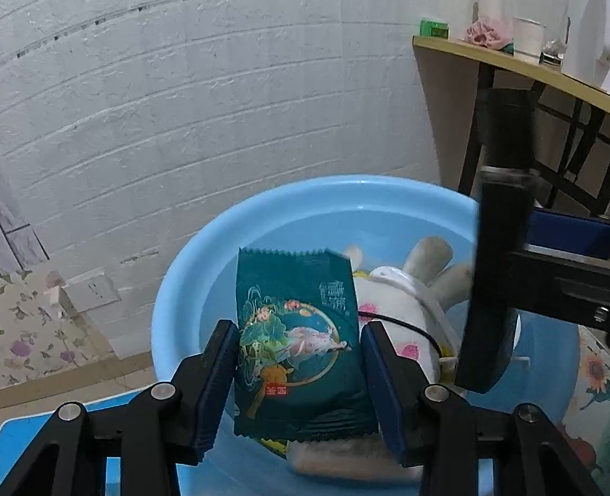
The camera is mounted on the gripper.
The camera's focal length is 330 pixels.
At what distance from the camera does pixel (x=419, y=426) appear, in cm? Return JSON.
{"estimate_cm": 6.8}
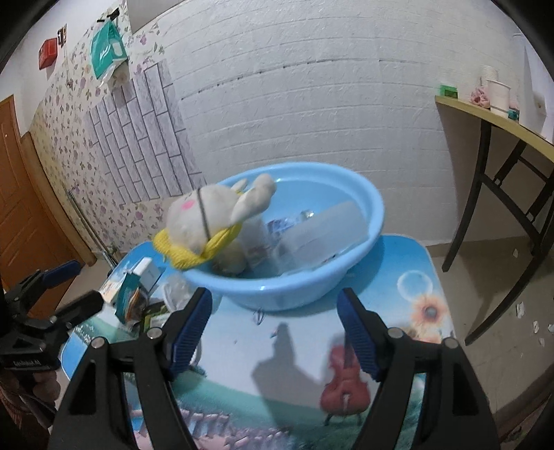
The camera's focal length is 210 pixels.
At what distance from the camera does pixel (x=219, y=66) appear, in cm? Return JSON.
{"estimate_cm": 50.8}
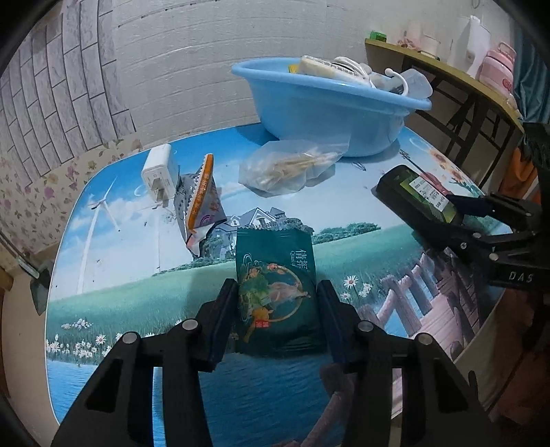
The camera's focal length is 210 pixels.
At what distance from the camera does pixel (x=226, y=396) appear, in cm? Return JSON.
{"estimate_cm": 8.5}
